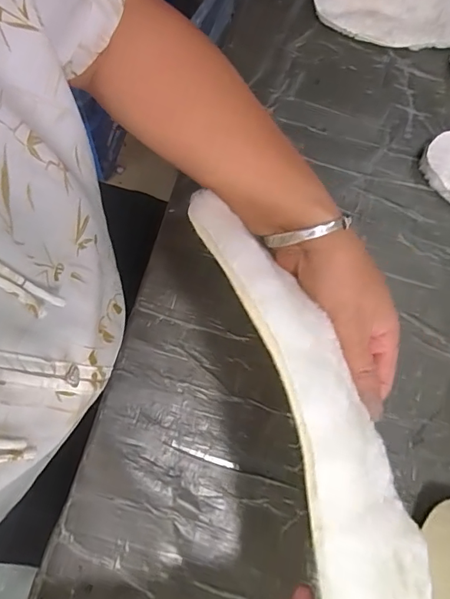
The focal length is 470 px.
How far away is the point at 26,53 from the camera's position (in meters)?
0.226

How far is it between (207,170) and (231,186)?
0.020m

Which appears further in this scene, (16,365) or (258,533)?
(258,533)

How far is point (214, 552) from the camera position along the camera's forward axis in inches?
15.57

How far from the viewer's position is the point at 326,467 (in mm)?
263

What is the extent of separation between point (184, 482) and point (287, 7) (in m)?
0.491

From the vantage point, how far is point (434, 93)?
507mm

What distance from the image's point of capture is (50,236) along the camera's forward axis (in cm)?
26.2

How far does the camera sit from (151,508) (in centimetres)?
39.2

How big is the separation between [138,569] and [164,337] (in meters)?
0.168

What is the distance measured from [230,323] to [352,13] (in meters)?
0.373

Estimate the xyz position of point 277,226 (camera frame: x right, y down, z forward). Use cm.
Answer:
(3.2, -5.4, 31.5)

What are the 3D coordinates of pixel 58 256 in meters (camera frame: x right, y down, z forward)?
(-0.103, -0.029, 0.273)

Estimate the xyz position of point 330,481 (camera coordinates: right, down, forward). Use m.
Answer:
(0.049, 0.085, 0.263)

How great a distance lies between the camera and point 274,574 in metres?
0.399

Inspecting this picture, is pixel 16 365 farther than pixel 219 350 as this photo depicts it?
No

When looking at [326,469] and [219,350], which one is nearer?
[326,469]

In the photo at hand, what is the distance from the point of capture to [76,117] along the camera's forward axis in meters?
0.287

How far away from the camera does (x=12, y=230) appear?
0.231 metres

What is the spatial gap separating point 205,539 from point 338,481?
0.175m

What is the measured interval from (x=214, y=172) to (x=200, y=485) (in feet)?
0.809
